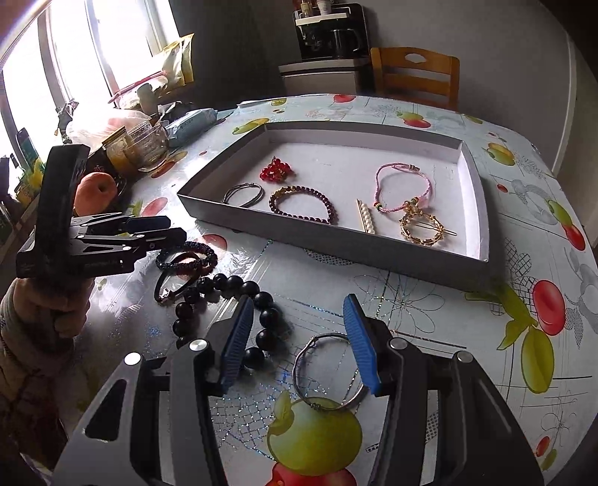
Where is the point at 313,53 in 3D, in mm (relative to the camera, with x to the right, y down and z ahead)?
(103, -1132, 1003)

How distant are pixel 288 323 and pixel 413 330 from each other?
3.40 inches

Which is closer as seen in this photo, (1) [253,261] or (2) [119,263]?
(2) [119,263]

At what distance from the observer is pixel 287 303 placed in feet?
0.539

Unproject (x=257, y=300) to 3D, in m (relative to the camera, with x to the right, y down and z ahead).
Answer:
(-0.027, 0.039, 0.157)

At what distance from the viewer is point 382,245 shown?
145mm

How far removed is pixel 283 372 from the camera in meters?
0.130

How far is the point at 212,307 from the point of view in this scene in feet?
0.566

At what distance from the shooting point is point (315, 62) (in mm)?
824

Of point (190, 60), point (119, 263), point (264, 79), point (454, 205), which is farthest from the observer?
point (264, 79)

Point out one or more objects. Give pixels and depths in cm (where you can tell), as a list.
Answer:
- tissue pack (190, 121): 47.9 cm
- pearl clip (366, 220): 19.5 cm
- pink cord bracelet (402, 187)
- orange fruit (95, 190)
- large black bead bracelet (239, 292)
- shallow grey cardboard tray (328, 243): 17.1 cm

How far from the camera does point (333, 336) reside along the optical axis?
0.138m

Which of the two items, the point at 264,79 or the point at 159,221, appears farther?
the point at 264,79

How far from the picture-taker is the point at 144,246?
0.172 metres

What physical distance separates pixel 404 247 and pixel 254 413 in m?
0.142

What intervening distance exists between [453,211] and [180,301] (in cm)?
26.8

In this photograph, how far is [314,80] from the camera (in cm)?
89.0

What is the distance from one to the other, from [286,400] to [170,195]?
1.069ft
